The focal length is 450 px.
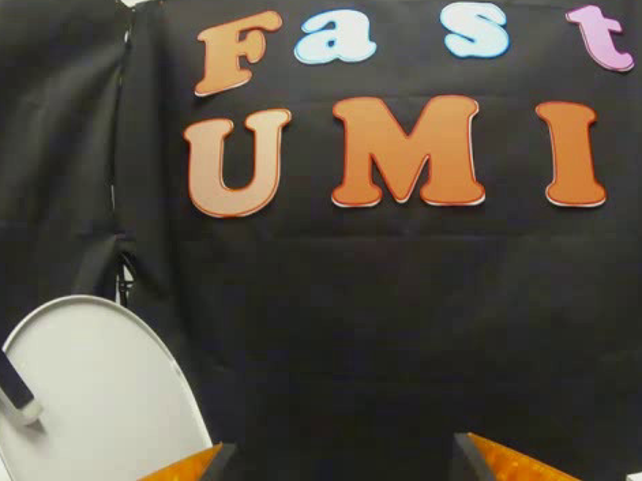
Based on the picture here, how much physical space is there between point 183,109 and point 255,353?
2.921ft

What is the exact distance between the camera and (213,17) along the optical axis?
4.556 ft

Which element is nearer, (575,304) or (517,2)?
(575,304)

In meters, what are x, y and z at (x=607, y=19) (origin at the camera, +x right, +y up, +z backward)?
(0.853, 0.804, -1.000)

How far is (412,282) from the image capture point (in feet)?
3.404

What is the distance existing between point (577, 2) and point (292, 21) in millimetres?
913

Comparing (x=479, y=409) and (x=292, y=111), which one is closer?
(x=479, y=409)

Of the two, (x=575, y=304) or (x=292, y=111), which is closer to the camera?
(x=575, y=304)

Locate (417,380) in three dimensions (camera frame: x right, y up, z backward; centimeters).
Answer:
(23.3, -39.0, -101.7)

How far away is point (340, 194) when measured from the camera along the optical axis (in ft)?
3.639

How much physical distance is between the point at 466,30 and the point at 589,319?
95.0cm

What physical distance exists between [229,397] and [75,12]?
1610 millimetres

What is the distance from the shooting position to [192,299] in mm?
1277

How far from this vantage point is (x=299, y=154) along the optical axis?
116.0 centimetres

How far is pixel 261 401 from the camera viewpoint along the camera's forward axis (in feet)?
3.834

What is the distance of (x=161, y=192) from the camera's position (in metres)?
1.356

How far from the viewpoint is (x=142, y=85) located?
1406 millimetres

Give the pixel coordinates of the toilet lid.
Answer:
[93, 402]
